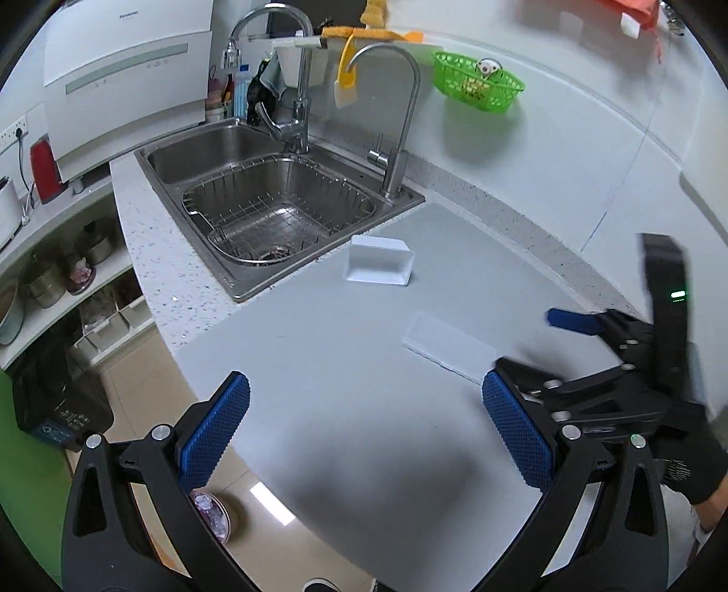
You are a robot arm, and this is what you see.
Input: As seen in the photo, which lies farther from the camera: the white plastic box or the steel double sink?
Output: the steel double sink
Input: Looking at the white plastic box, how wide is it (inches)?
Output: 3.1in
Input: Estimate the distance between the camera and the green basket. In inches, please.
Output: 11.6in
